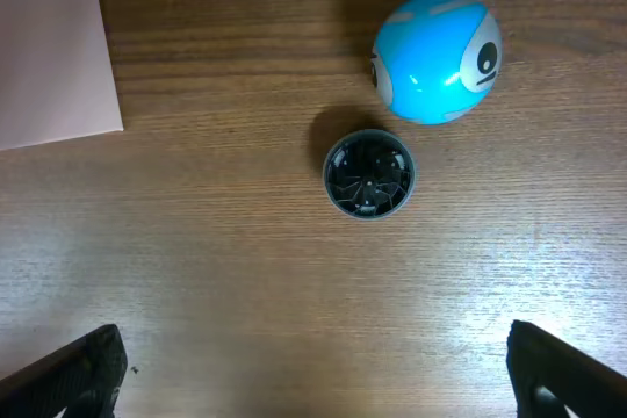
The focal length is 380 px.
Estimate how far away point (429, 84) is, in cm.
16.7
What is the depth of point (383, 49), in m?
0.175
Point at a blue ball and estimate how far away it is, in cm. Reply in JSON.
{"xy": [437, 58], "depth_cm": 16.2}
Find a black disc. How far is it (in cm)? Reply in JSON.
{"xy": [369, 164], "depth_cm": 20.9}
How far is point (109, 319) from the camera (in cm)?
29.5
